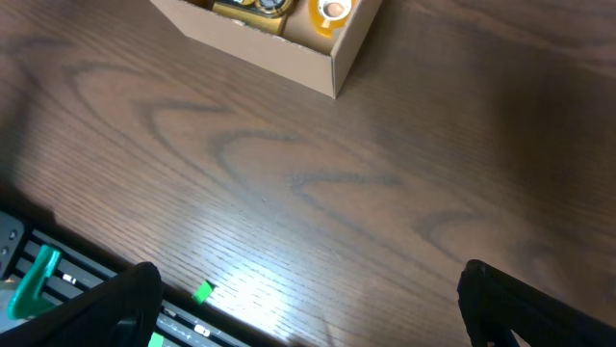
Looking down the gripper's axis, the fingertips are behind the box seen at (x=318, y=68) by 21.0 cm.
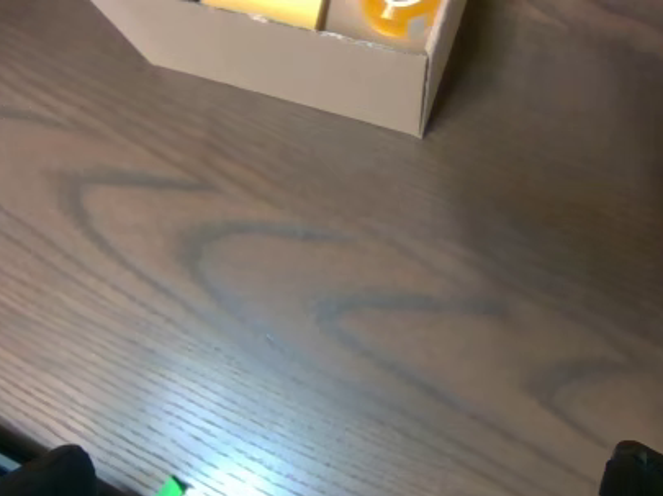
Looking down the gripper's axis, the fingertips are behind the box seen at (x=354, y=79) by 22.8 cm.
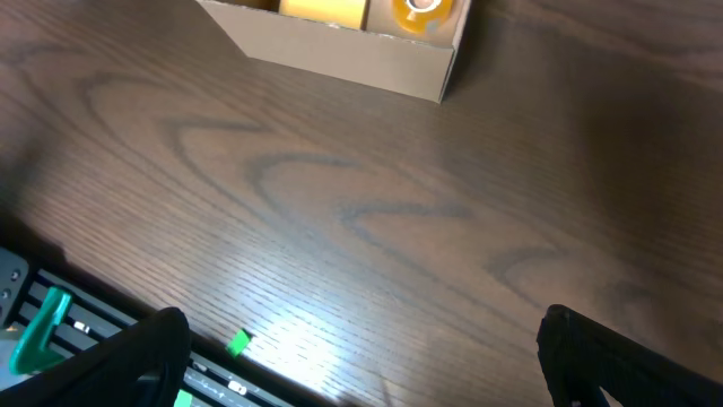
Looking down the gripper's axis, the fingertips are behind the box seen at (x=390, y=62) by 22.6 cm.
